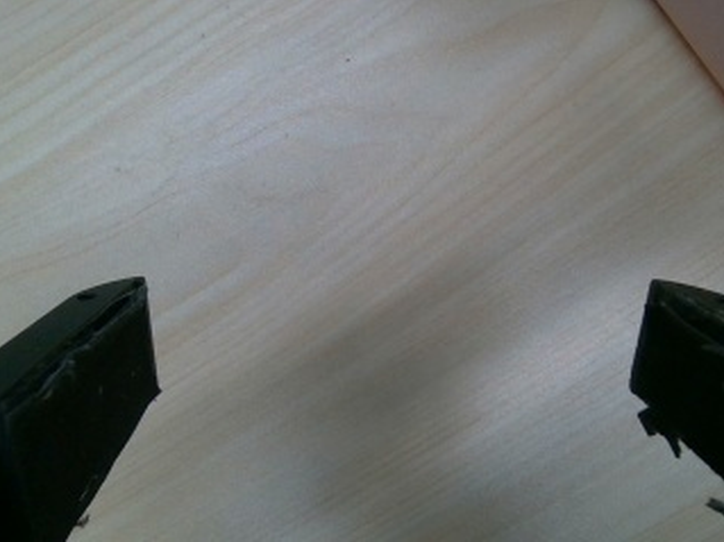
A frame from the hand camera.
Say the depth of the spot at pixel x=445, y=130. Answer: Maybe 14.2 cm.
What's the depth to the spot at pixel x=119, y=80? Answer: Depth: 14.6 cm.
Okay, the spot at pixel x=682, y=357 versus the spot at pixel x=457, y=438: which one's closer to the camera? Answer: Going with the spot at pixel x=682, y=357.
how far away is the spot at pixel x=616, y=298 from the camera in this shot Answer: The camera is 14.0 cm from the spot at pixel x=616, y=298.
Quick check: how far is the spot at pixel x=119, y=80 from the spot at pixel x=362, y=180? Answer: It comes to 8.0 cm.
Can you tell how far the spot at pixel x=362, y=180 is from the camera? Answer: 14.3 cm from the camera.
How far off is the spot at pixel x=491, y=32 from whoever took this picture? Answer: Around 14.2 cm.
